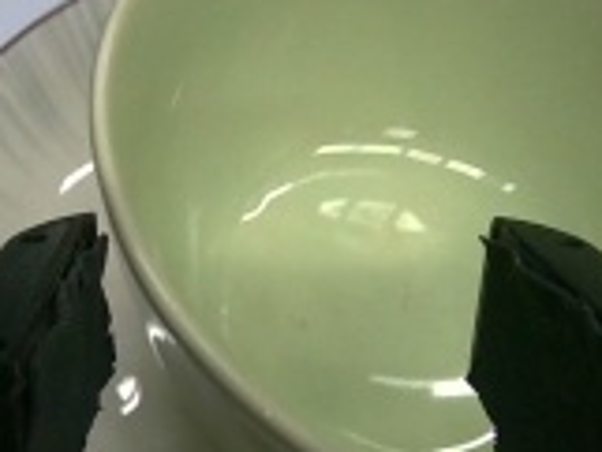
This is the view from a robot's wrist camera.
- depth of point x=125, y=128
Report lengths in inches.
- 4.4 in
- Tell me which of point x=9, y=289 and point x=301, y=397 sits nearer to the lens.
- point x=9, y=289
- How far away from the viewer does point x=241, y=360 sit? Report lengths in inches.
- 6.3 in
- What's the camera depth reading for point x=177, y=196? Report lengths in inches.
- 6.0 in
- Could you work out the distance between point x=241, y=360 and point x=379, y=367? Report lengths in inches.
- 1.1 in
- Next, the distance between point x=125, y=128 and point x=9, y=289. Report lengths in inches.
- 1.5 in
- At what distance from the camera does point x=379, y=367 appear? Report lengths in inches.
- 6.5 in
